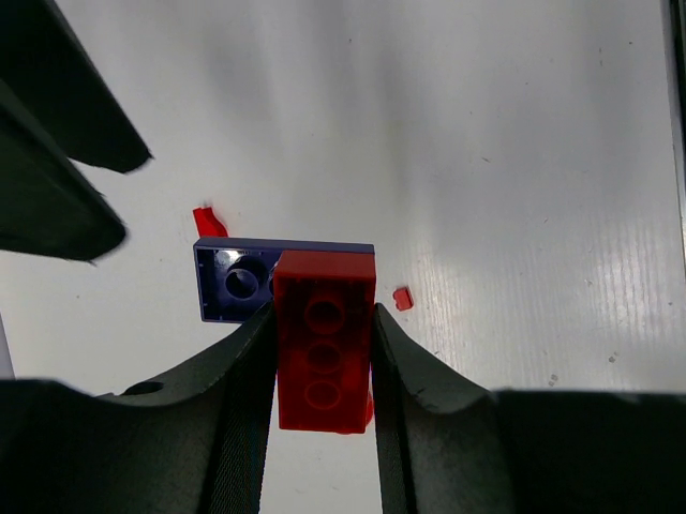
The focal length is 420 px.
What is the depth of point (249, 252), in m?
0.151
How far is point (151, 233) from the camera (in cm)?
41.2
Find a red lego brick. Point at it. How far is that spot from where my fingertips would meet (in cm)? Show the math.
Where the fingertips would meet: pixel (324, 309), depth ≈ 14.9 cm
Red lego brick: pixel (323, 288), depth ≈ 13.1 cm
Ahead = object depth − fingertip depth = 13.1 − 14.9 = -1.8 cm
Right of the fingertips ≈ 0.0 cm
Down from the fingertips ≈ -0.9 cm
Distance = √(ahead² + right² + down²) = √((-1.8)² + 0.0² + (-0.9)²) = 2.0 cm
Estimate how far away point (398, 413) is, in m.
0.078
